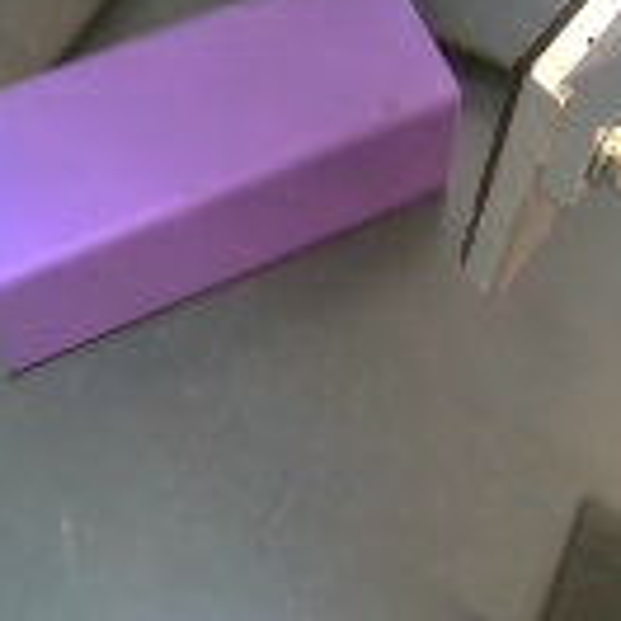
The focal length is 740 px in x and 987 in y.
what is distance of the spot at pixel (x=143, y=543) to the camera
Around 0.203 m.
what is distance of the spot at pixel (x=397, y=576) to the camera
Around 0.200 m.
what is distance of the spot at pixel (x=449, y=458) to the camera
Around 0.213 m.
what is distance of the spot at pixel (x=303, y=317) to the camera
Around 0.232 m.
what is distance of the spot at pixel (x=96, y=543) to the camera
Around 0.203 m.
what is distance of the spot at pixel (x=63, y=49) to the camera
Around 0.271 m.
